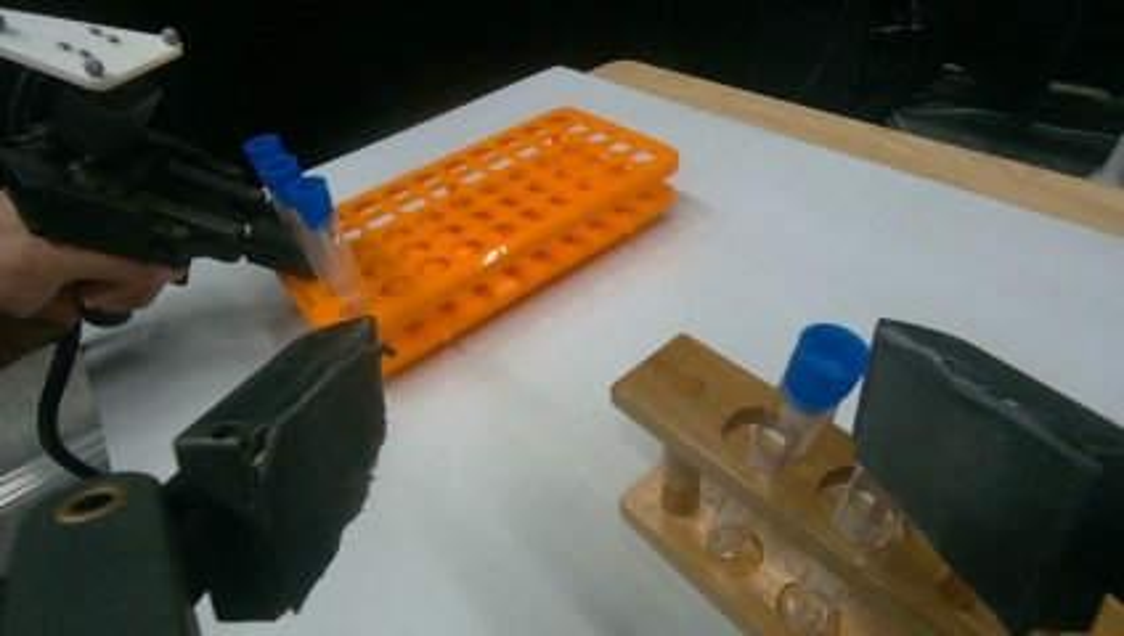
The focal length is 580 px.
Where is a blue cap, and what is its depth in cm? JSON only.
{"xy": [825, 369], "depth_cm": 13.0}
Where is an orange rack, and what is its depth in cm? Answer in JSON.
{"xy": [481, 223], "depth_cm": 34.5}
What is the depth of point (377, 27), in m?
1.08
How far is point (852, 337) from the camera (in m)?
0.13
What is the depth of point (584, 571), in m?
0.23
